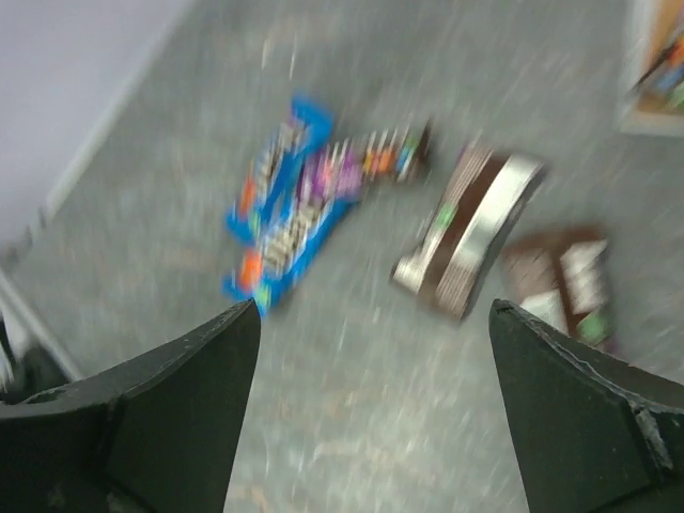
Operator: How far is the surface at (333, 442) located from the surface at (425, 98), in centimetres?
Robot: 28.8 cm
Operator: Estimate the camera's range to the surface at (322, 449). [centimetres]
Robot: 34.0 cm
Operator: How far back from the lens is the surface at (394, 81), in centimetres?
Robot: 41.5 cm
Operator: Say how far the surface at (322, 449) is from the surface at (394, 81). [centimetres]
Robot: 31.5 cm
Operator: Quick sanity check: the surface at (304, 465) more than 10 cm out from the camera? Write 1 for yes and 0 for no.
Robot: 1
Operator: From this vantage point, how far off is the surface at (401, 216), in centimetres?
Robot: 36.9 cm
